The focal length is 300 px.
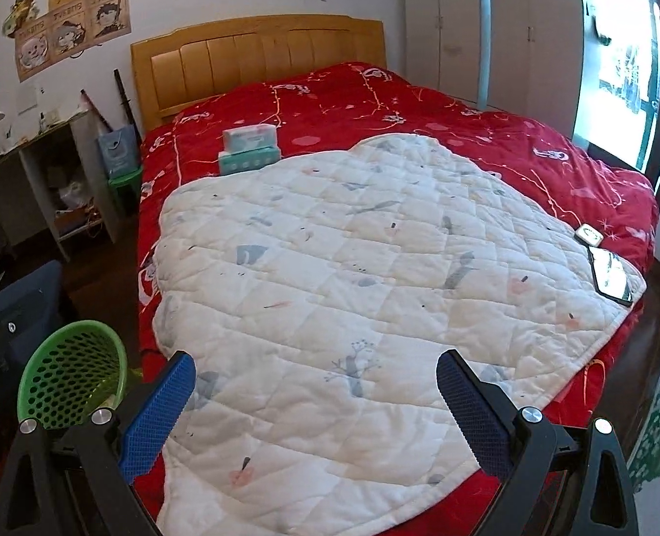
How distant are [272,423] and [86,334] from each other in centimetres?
44.6

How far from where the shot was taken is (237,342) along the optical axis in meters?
0.284

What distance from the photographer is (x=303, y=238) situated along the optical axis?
0.442 meters

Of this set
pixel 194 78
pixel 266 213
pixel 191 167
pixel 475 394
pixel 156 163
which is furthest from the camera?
pixel 194 78

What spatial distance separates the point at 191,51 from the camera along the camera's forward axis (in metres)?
1.300

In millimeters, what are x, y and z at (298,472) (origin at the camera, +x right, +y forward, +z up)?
(-22, 190, -156)

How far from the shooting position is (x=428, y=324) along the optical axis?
12.07 inches

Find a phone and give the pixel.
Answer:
(612, 274)

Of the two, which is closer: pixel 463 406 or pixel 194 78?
pixel 463 406

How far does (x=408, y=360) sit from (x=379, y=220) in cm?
26.9

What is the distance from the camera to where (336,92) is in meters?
1.505

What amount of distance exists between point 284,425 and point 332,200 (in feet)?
1.331

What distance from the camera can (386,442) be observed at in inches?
7.95

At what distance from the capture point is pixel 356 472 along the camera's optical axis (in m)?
0.184

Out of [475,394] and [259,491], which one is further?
[259,491]

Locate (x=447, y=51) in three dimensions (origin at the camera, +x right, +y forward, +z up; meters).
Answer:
(0.893, 1.674, 1.588)

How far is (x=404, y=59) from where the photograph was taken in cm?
202.0

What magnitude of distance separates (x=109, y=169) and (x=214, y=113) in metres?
0.780
